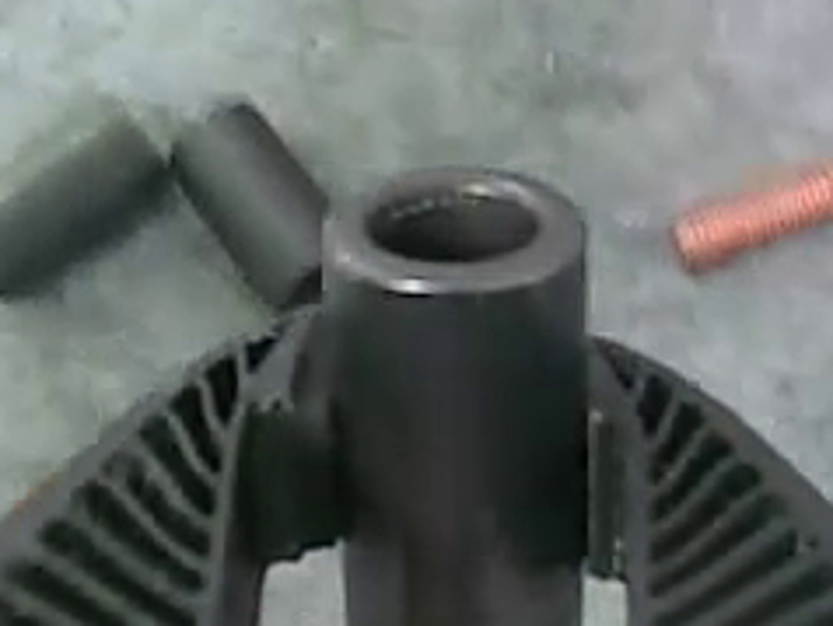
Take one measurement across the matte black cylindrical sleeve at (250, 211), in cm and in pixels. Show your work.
Real size ≈ 1.8 cm
Opposite edges: (214, 237), (306, 172)
Size in the image = √((306 - 214)² + (237 - 172)²) = 113 px
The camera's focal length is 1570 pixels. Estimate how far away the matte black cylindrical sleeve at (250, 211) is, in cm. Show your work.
Distance = focal length · real size / size in the image = 1570 · 1.8 / 113 = 25.0 cm
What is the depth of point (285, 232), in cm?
24.7
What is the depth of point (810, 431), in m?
0.243
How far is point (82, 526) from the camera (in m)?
0.101
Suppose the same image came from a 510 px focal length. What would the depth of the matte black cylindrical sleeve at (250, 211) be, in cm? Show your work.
Distance = focal length · real size / size in the image = 510 · 1.8 / 113 = 8.1 cm
